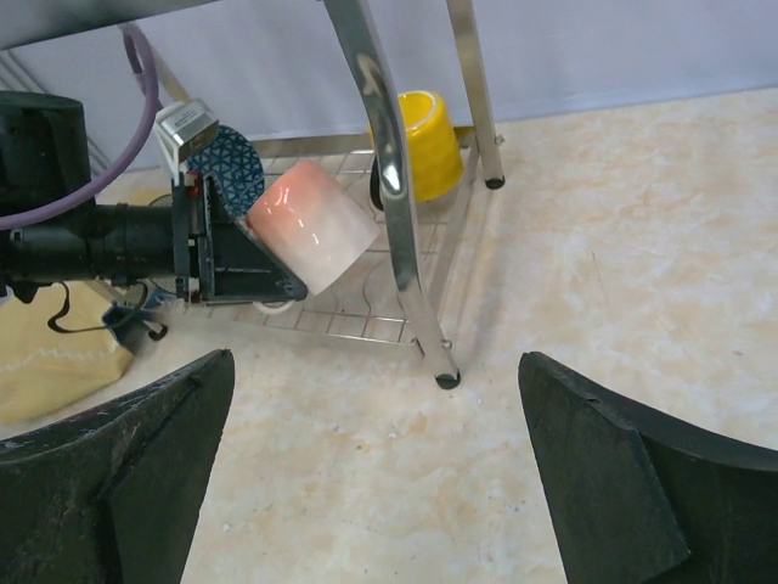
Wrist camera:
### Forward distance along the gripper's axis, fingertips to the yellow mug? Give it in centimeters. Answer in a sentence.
Looking down the gripper's axis, the fingertips are behind the yellow mug by 33.4 centimetres.

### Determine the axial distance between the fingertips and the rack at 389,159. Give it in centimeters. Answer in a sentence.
Along the gripper's pointing direction, the rack lies ahead of the fingertips by 17.2 centimetres.

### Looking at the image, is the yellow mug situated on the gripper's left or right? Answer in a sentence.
To bring the tool in line with the yellow mug, nudge it right.

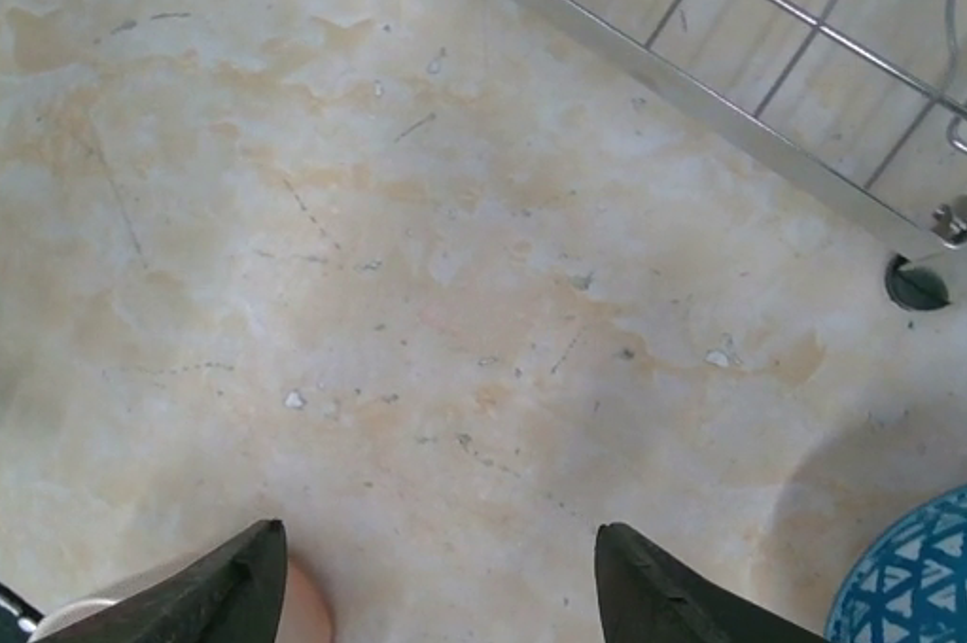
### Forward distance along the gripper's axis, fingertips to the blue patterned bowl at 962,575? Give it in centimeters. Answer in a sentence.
Looking down the gripper's axis, the fingertips are behind the blue patterned bowl at 962,575 by 3.9 centimetres.

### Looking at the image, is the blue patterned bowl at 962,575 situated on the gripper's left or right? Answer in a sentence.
To bring the tool in line with the blue patterned bowl at 962,575, nudge it right.

